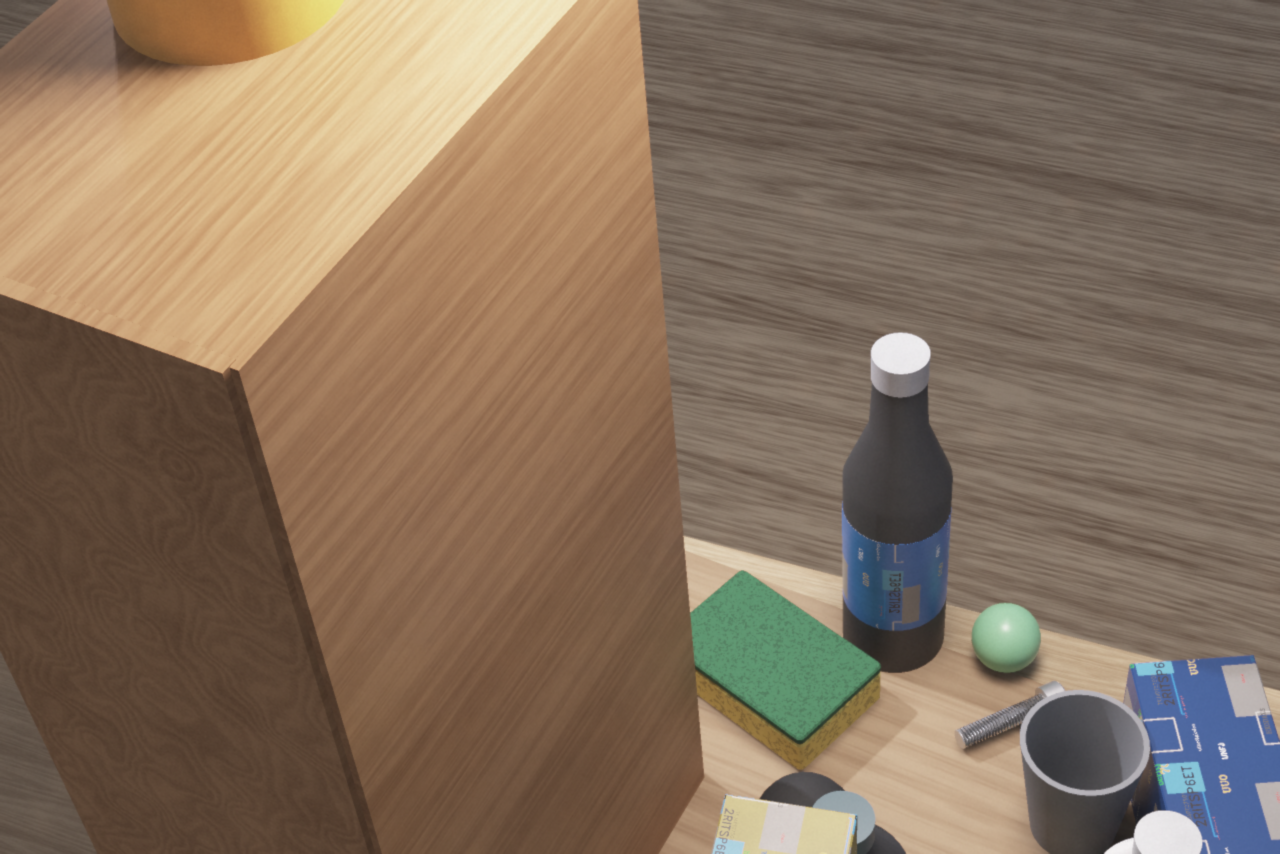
the point at (1000, 715) distance from lens = 1.163m.
the point at (227, 378) depth estimate = 0.627m.
the bolt located at (1003, 717)–the bottle located at (896, 516) distance = 0.144m.
camera range to the bolt located at (1003, 717) = 1.162m.
less depth (the cup located at (1080, 759) vs the point at (778, 245)) = The cup located at (1080, 759).
